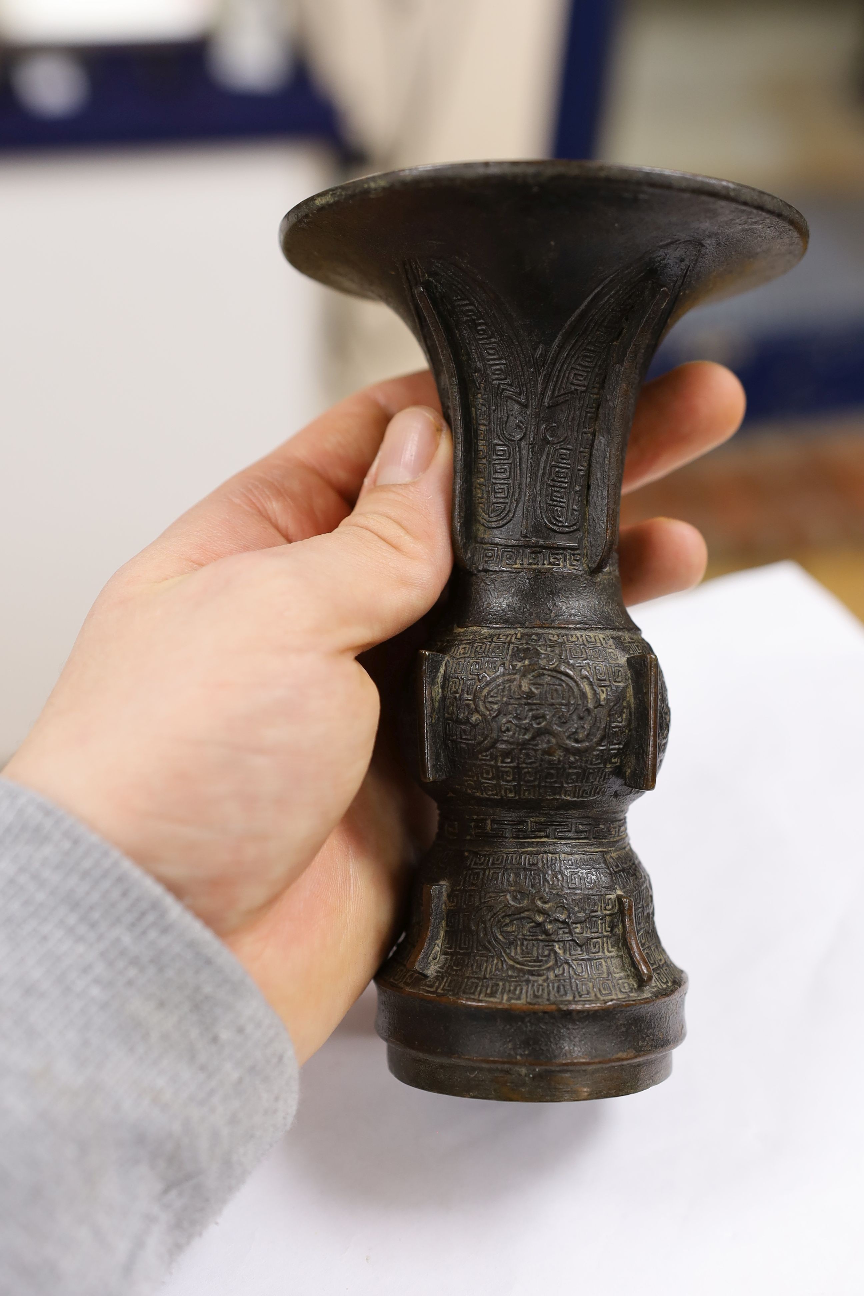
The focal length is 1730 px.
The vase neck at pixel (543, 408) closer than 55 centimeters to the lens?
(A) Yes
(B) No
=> (A)
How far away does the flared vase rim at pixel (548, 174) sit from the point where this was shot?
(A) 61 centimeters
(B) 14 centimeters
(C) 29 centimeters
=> (C)
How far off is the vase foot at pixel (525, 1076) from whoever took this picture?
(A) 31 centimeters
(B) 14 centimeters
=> (A)
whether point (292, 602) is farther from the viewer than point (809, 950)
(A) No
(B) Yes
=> (A)
